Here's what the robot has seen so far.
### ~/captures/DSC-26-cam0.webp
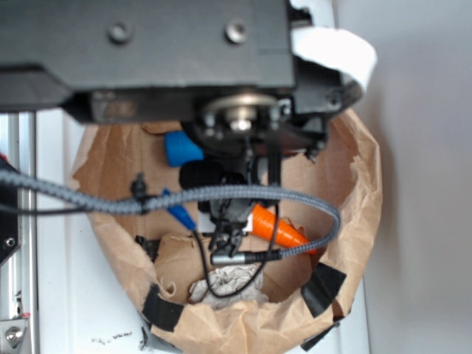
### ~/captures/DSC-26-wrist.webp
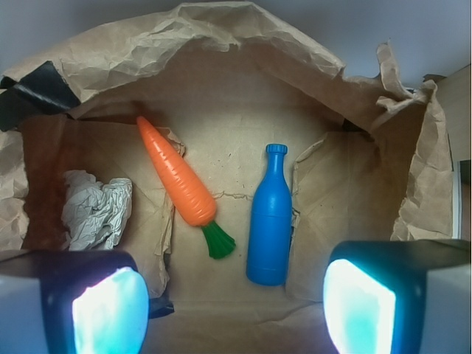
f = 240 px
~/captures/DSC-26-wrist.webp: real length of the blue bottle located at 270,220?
~4.3 inches
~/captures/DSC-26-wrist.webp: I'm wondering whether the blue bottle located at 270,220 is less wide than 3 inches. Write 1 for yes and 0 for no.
1
